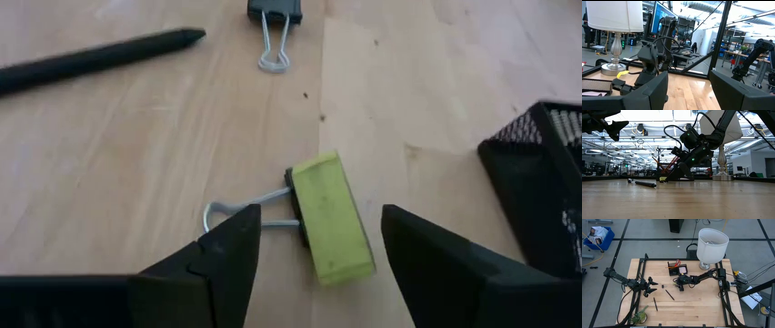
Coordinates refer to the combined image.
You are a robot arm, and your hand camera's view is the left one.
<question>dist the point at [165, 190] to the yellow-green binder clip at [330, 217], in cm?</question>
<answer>About 6.6 centimeters</answer>
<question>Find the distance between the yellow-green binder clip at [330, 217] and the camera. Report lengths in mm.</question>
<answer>About 106 millimeters</answer>
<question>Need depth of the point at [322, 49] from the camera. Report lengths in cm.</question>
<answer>About 18.2 centimeters</answer>
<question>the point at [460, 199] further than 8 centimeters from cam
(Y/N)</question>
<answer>Y</answer>
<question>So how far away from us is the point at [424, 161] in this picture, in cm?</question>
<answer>About 15.2 centimeters</answer>
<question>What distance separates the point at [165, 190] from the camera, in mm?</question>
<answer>About 117 millimeters</answer>
